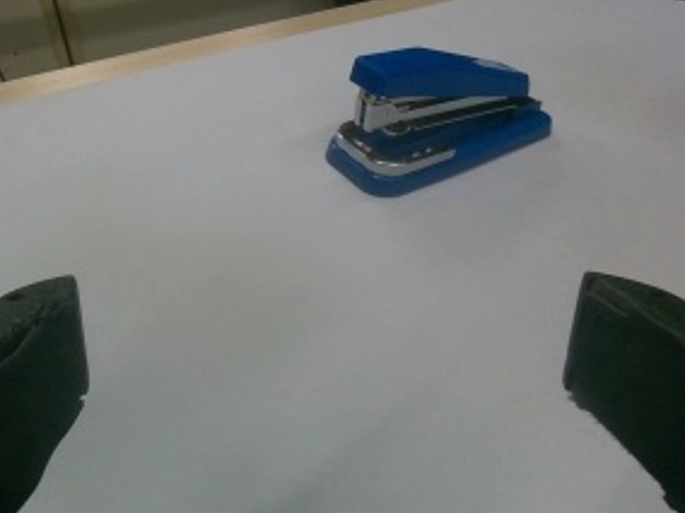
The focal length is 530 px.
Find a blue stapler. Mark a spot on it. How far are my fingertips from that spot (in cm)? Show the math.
Where the fingertips would meet: pixel (317, 297), depth: about 11.4 cm
Blue stapler: pixel (447, 111), depth: about 28.1 cm
Forward = object depth - fingertip depth = 28.1 - 11.4 = 16.7 cm
Right of the fingertips: about 8.4 cm
Down from the fingertips: about -8.9 cm
Total distance = sqrt(forward^2 + right^2 + down^2) = sqrt(16.7^2 + 8.4^2 + (-8.9)^2) = 20.7 cm
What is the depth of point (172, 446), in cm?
16.8
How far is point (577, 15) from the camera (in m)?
0.47
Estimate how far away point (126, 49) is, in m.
1.47
